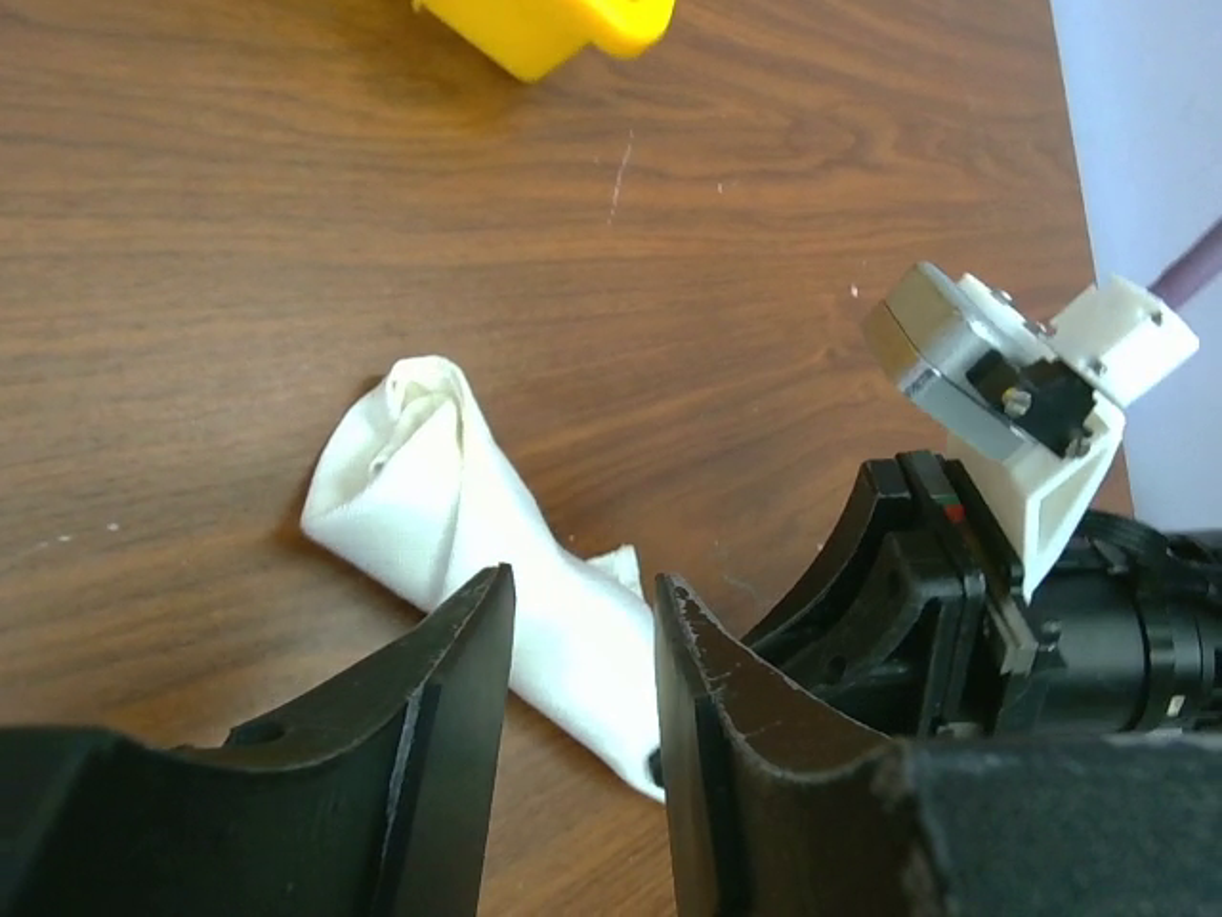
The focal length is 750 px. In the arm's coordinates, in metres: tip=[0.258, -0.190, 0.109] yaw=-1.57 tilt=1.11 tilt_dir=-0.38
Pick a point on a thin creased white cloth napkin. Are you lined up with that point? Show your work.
Thin creased white cloth napkin: pixel (417, 497)
Spot straight below the gripper: (418, 581)
Error right in the picture ≈ -0.005 m
Error up in the picture ≈ 0.023 m
Picture right, in the arm's axes = (cos(yaw), sin(yaw)) = (cos(-1.57), sin(-1.57)) = (0.001, -1.000)
Picture up, in the arm's axes = (-sin(yaw), cos(yaw)) = (1.000, 0.001)
Move = error right * picture right + error up * picture up = -0.005 * (0.001, -1.000) + 0.023 * (1.000, 0.001) = (0.023, 0.005) m
Target = tip + move = (0.258, -0.190) + (0.023, 0.005) = (0.281, -0.185) m
Distance to move = sqrt(0.023^2 + 0.005^2) = 0.024 m
Lined up (within 0.02 m)? 0.024 >= 0.02, so no
